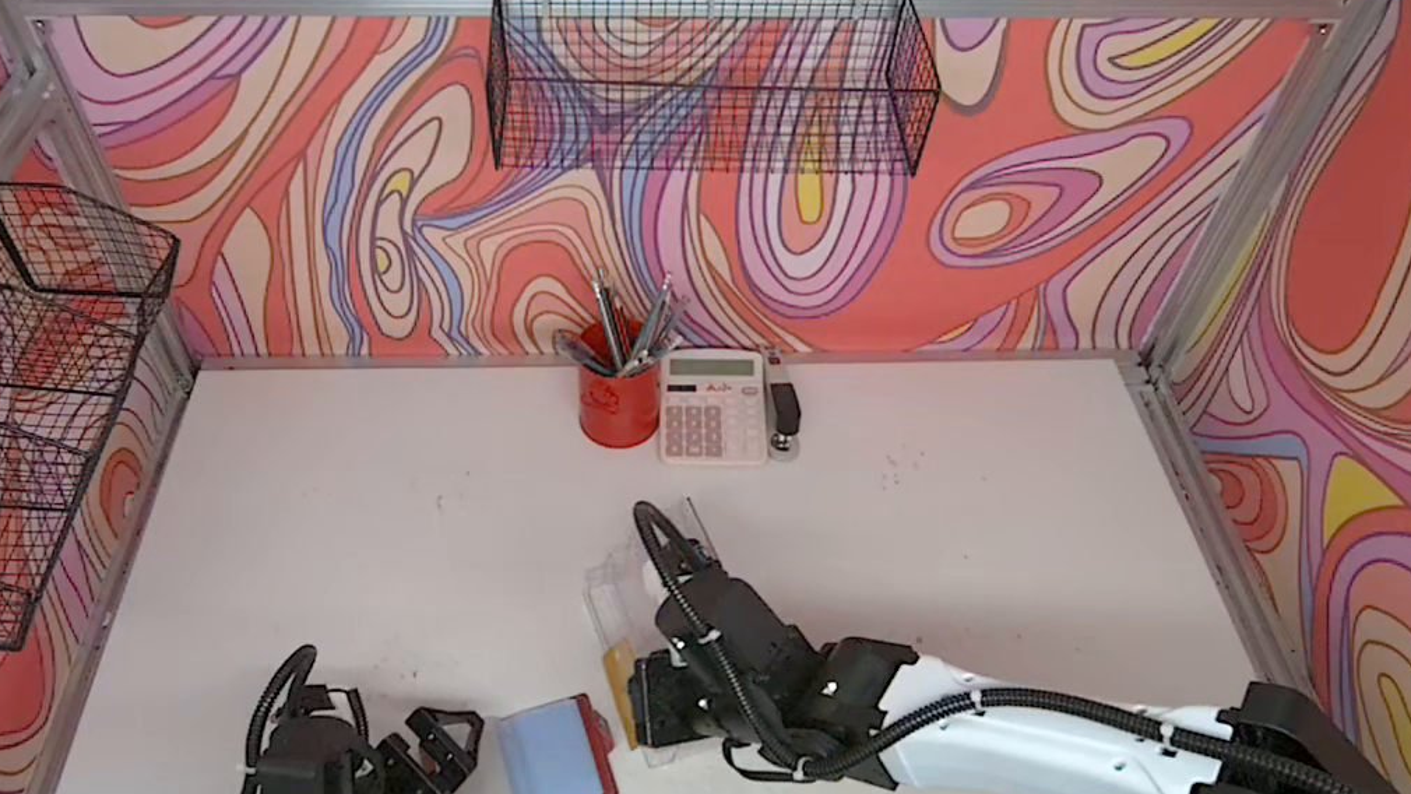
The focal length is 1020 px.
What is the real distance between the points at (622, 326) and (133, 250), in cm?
47.9
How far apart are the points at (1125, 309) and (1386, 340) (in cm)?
35.5
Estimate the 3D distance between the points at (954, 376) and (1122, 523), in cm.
26.0
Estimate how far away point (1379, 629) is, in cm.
92.0
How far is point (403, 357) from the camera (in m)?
1.28
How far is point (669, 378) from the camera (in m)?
1.18
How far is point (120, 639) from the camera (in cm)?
101.0
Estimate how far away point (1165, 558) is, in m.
1.08
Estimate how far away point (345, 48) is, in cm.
98.7
